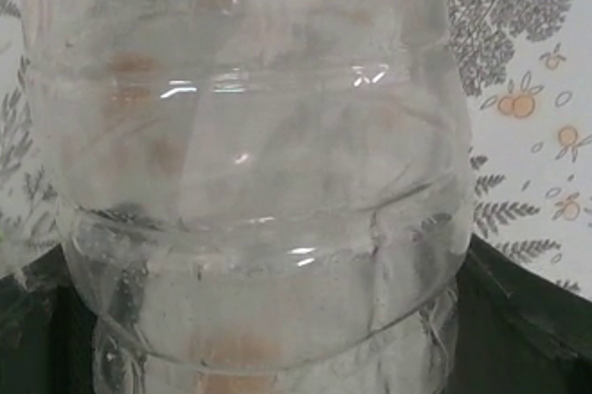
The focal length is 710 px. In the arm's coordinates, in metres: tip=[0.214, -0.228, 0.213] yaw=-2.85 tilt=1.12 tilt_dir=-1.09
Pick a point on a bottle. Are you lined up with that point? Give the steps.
Bottle: at (249, 105)
Where the gripper would land if lowered straight down: (281, 221)
Gap right in the picture: about 0.026 m, after correcting for the viewing angle (in raw pixels, the point is left of the landing spot)
Gap up in the picture: about 0.005 m
Picture right, in the arm's axes = (cos(yaw), sin(yaw)) = (cos(-2.85), sin(-2.85)) = (-0.958, -0.287)
Picture up, in the arm's axes = (-sin(yaw), cos(yaw)) = (0.287, -0.958)
Move = gap right * picture right + gap up * picture up = 0.026 * (-0.958, -0.287) + 0.005 * (0.287, -0.958) = (-0.023, -0.012) m
Target = tip + move = (0.214, -0.228) + (-0.023, -0.012) = (0.191, -0.240) m
Length of the move = sqrt((-0.023)^2 + (-0.012)^2) = 0.026 m
Lined up (within 0.02 m)? 0.026 >= 0.02, so no
